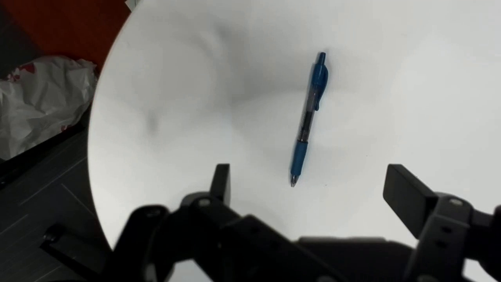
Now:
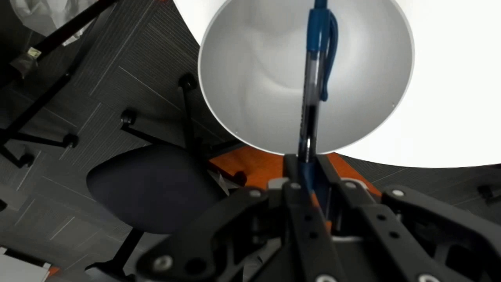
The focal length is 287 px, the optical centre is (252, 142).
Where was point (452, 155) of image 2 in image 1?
out of view
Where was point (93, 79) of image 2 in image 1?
[29, 191]
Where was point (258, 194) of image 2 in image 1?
on the gripper
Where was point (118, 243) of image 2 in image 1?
out of view
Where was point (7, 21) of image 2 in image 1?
out of view
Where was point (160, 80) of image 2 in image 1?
hidden
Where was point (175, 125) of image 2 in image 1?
[102, 248]
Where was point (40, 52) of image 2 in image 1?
out of view
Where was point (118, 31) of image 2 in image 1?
[72, 154]
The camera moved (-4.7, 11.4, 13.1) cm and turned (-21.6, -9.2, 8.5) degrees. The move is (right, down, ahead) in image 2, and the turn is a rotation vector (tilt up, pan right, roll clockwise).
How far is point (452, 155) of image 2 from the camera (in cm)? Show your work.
Match in image 1: out of view, so can't triangulate
Depth by eye ≈ 36.9 cm
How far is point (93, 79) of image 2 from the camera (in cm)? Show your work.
Match in image 1: (29, 191)
Lens distortion: small
Without the rotation = (29, 191) rotated by (21.6, 9.2, -8.5) degrees = (98, 108)
Disparity in y = 108 − 79 = 29 px
Pixels from centre = 108 − 142 = -34 px
Depth = (focal length × move down − pixels from centre × move ahead) ÷ disparity = (287 × 11.4 − (-34) × 13.1) ÷ 29 = (3271.8 − (-445.4)) ÷ 29 = 3717.2 ÷ 29 = 128.2 cm
